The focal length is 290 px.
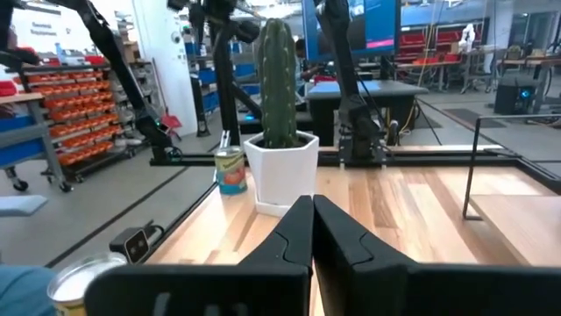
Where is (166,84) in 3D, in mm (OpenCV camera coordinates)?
(-2041, -1321, 4917)

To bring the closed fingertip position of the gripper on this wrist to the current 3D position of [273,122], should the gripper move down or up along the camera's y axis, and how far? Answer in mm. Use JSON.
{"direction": "up", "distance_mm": 89}

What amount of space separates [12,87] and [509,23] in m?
6.467

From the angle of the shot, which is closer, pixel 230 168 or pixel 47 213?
pixel 230 168

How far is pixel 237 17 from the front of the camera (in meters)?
0.626

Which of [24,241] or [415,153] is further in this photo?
[24,241]

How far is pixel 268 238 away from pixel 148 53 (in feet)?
17.742

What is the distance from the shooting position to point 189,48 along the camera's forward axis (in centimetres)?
521.9

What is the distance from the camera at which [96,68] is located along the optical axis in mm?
3712

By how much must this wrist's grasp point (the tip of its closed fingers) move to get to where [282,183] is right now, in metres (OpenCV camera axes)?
(-0.013, 0.023, 0.419)

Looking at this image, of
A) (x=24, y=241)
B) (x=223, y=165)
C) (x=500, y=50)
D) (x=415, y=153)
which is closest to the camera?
(x=223, y=165)

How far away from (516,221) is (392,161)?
369 mm

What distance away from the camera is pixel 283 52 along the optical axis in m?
0.464

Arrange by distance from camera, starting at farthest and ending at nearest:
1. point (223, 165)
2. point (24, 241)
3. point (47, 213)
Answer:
point (47, 213) → point (24, 241) → point (223, 165)

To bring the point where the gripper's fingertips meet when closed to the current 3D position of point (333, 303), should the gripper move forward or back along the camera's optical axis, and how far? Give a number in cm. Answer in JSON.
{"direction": "back", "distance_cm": 3.5}

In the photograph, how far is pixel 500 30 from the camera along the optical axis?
449.5 cm

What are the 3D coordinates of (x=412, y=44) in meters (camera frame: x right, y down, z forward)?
(2.327, -2.107, 5.104)

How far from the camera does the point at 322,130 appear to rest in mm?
1166

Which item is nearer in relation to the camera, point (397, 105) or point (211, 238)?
point (211, 238)

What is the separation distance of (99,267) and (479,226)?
21.78 inches

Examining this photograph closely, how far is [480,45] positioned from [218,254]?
5854 mm

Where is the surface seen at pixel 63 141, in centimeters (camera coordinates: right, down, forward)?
(-263.3, -22.5, 334.3)

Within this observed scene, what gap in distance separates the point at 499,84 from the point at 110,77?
5.982 metres

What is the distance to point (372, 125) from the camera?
28.45 inches

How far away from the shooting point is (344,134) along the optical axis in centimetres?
94.8

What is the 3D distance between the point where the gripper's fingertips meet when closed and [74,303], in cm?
27.3

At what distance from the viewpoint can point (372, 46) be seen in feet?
3.531
